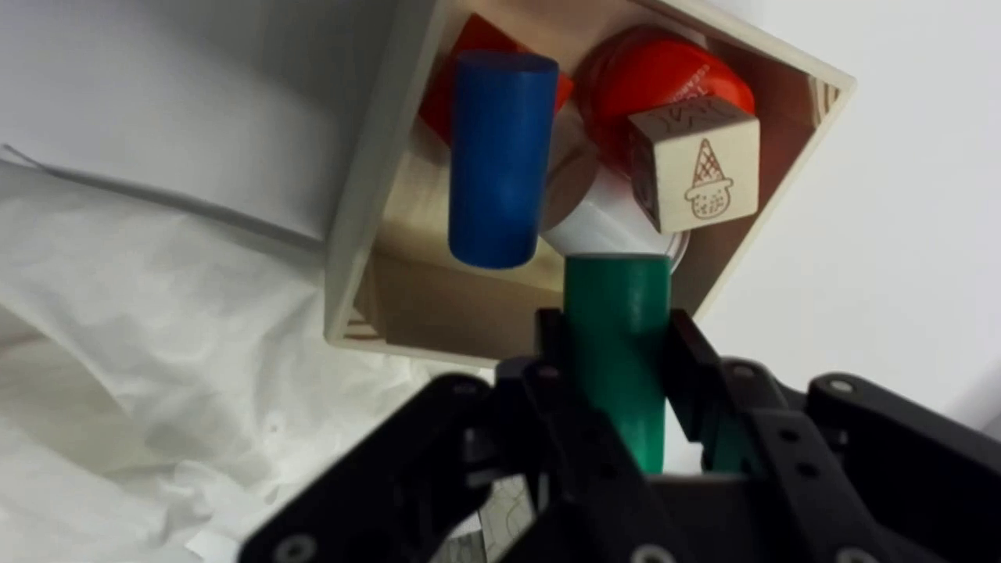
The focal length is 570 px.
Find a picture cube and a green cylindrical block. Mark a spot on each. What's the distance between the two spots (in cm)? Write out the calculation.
Picture cube: pixel (708, 172), depth ≈ 16.7 cm
Green cylindrical block: pixel (622, 305), depth ≈ 15.8 cm
Offset across the image ≈ 4.7 cm
Depth offset = 16.7 - 15.8 = 0.9 cm
Total distance = sqrt(offset across the image^2 + depth offset^2) = sqrt(4.7^2 + 0.9^2) = 4.8 cm
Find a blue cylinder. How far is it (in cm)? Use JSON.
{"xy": [502, 164], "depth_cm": 16.3}
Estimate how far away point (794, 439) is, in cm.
9.6
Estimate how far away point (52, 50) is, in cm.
17.5
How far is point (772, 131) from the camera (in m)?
0.202
